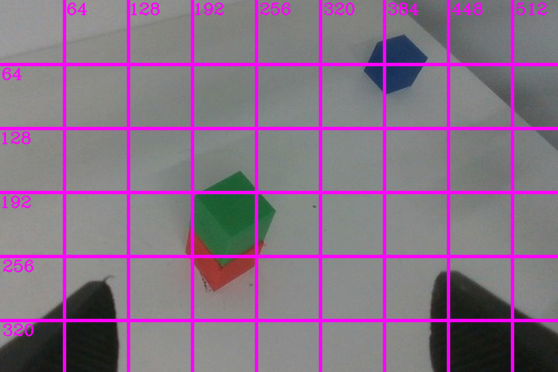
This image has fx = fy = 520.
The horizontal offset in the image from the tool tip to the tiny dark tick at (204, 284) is 2 in left.
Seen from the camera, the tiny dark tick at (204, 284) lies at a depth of 19 in.
